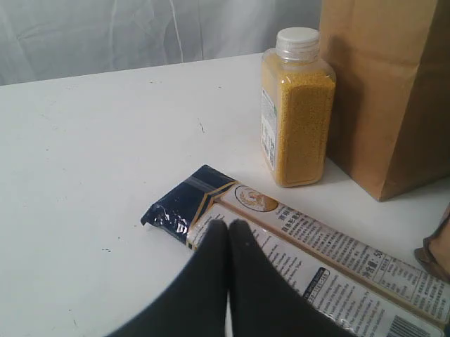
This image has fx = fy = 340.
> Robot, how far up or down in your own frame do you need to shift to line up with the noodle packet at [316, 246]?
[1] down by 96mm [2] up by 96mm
1
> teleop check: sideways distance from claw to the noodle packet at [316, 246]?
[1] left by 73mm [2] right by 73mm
2
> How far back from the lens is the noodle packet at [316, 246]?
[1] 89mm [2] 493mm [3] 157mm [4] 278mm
4
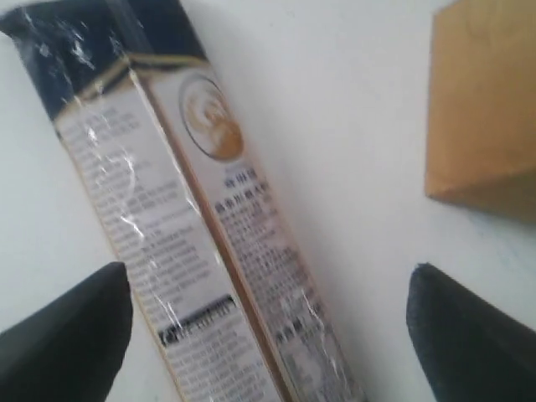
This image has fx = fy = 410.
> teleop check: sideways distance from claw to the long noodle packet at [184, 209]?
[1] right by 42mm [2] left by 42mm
2
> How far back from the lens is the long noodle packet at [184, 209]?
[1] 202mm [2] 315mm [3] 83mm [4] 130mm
1
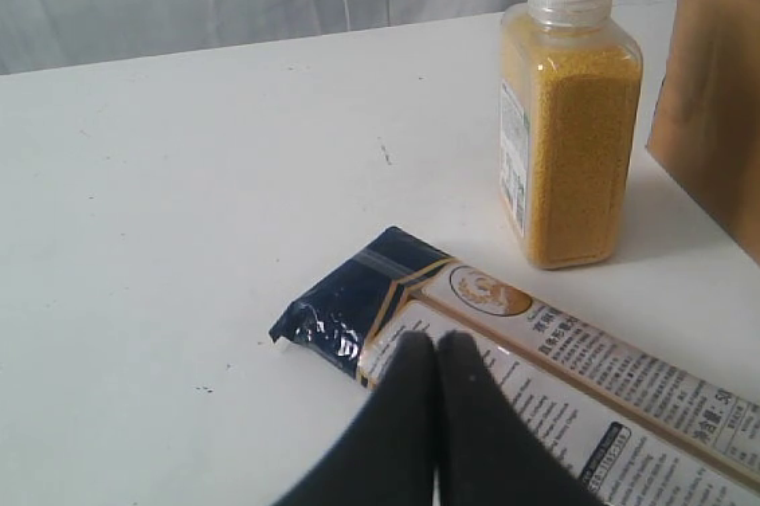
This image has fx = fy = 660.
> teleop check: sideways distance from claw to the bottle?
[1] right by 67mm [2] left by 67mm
1
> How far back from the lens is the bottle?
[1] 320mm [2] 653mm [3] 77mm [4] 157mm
1
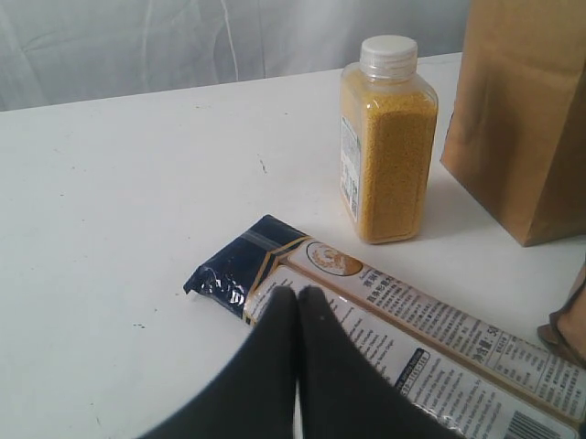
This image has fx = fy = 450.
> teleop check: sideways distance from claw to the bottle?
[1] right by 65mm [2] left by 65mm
1
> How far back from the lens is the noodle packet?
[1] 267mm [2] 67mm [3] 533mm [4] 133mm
1
